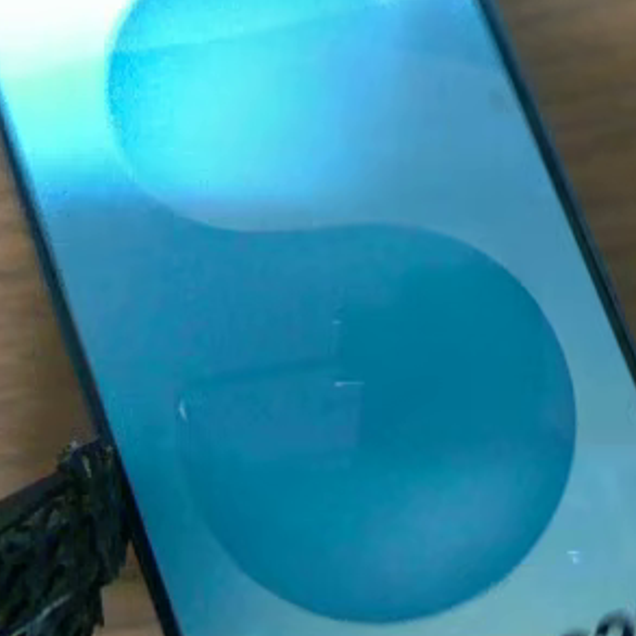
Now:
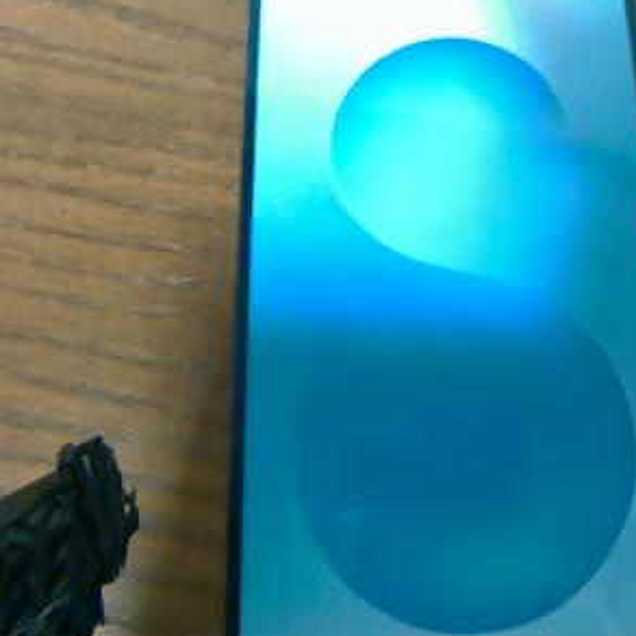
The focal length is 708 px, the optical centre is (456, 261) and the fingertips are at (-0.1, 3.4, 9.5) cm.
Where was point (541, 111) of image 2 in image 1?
[349, 4]
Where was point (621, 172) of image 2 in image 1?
[461, 48]
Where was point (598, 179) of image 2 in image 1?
[435, 65]
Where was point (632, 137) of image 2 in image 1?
[463, 3]
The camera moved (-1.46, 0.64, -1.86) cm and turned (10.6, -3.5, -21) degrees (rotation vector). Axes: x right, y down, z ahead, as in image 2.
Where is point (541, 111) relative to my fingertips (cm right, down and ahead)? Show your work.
In image 1: (349, 4)
Lens distortion: small
Without the rotation = (349, 4) rotated by (-10.6, 3.5, 21) degrees = (467, 130)
Shift in x = 467 - 541 = -74 px
Pixels from centre = 467 - 456 = 11 px
Depth = (focal length * move right - pixels from centre * move ahead) / shift = (708 * (-1.46) - 11 * (-1.86)) / (-74) = (-1033.68 - (-20.46)) / (-74) = -1013.22 / (-74) = 13.7 cm
Right of the camera = (x - centre x) * depth / focal length = (541 - 456) * 13.7 / 708 = 1.6 cm
Down from the camera = (y - centre y) * depth / focal length = (111 - 261) * 13.7 / 708 = -2.9 cm
From the fingertips = (right, down, depth) - fingertips = (1.6, -2.9, 13.7) - (-0.1, 3.4, 9.5) = (1.7, -6.3, 4.2) cm
Between the fingers? no
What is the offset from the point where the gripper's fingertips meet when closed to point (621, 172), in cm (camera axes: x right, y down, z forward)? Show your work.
In image 1: (461, 48)
Lens distortion: small
Without the rotation = (461, 48) rotated by (-10.6, 3.5, 21) degrees = (553, 204)
Shift in x = 553 - 621 = -68 px
Pixels from centre = 553 - 456 = 97 px
Depth = (focal length * move right - pixels from centre * move ahead) / shift = (708 * (-1.46) - 97 * (-1.86)) / (-68) = (-1033.68 - (-180.42)) / (-68) = -853.26 / (-68) = 12.5 cm
Right of the camera = (x - centre x) * depth / focal length = (621 - 456) * 12.5 / 708 = 2.9 cm
Down from the camera = (y - centre y) * depth / focal length = (172 - 261) * 12.5 / 708 = -1.6 cm
From the fingertips = (right, down, depth) - fingertips = (2.9, -1.6, 12.5) - (-0.1, 3.4, 9.5) = (3.0, -5.0, 3.0) cm
Between the fingers? no
